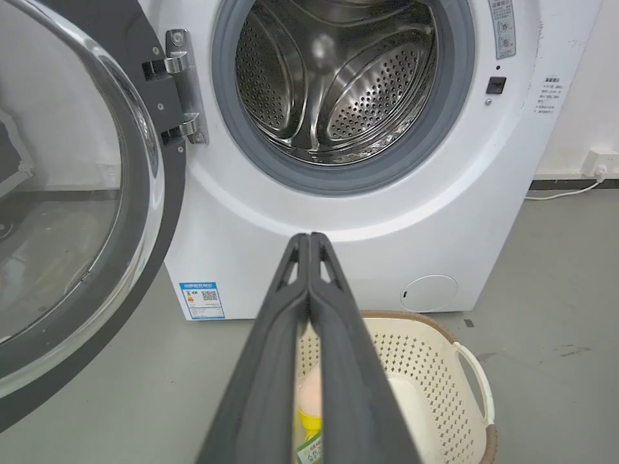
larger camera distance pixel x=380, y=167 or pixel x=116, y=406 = Pixel x=116, y=406.
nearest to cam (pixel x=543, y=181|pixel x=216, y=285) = Pixel x=216, y=285.
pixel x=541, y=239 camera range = 893 mm.
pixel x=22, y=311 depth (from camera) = 284 mm.
